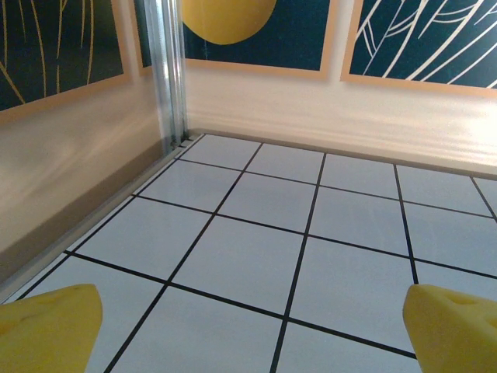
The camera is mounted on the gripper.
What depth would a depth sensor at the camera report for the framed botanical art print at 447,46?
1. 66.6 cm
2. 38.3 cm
2. 38.3 cm
